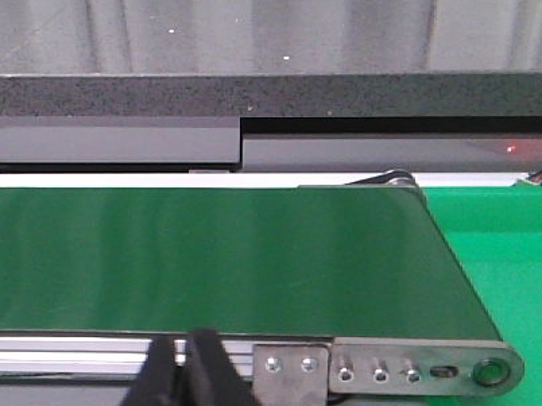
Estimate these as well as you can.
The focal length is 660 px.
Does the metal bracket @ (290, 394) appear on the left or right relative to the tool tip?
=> right
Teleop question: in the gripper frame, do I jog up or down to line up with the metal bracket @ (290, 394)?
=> down
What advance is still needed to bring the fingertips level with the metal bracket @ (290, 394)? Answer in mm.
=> 156
